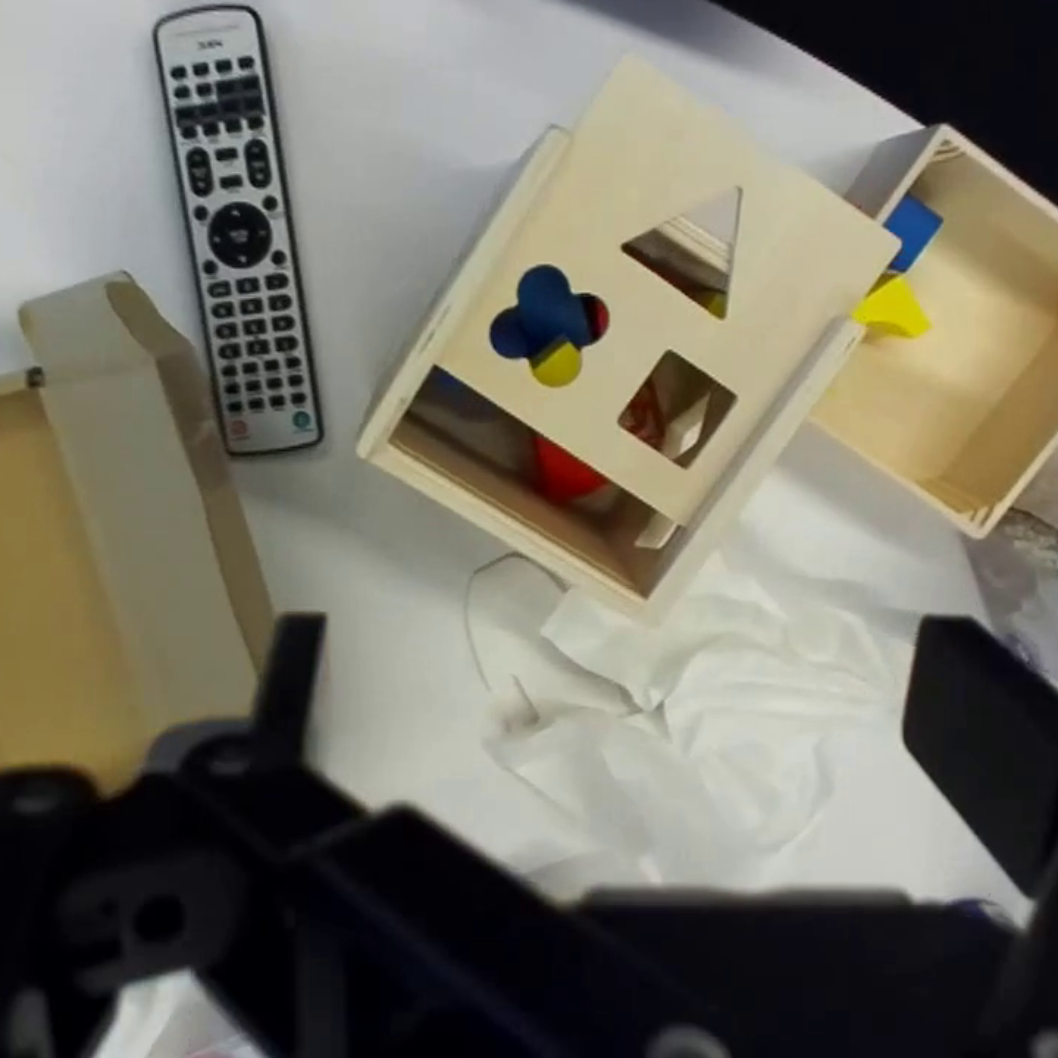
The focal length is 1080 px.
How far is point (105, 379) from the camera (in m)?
0.44
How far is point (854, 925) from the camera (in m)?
0.09
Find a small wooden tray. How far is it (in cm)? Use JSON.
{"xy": [991, 324], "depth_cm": 53.7}
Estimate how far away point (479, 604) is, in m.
0.57
